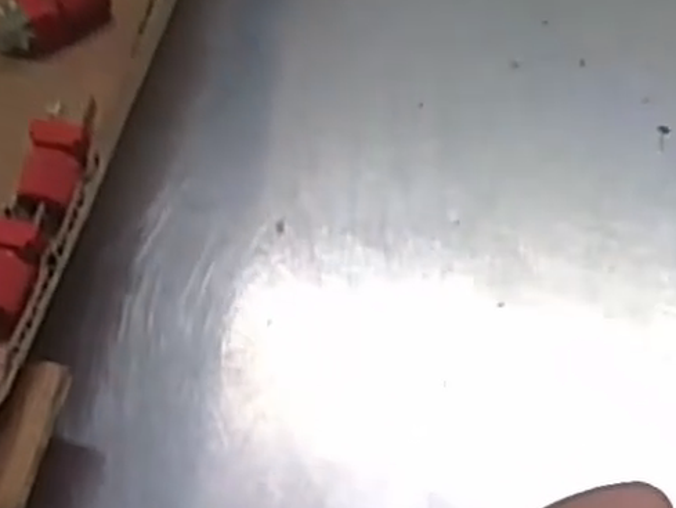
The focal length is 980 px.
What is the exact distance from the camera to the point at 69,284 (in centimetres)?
25.1

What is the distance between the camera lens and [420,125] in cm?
38.7

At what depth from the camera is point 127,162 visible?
11.00 inches

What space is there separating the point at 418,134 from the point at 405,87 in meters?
0.019

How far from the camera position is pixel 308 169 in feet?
1.159

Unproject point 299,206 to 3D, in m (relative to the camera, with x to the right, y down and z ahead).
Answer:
(-0.014, -0.016, 0.351)

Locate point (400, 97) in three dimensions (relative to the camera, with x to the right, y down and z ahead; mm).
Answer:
(24, -59, 379)

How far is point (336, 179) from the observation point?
1.192 feet

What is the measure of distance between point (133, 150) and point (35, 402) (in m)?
0.096

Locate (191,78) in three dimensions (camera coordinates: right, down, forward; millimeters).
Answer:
(-45, -53, 306)

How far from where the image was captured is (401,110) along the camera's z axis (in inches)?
14.98

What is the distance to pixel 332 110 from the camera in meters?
0.364

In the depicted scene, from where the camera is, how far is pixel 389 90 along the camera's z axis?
37.7 cm

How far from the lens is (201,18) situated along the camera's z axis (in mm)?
310
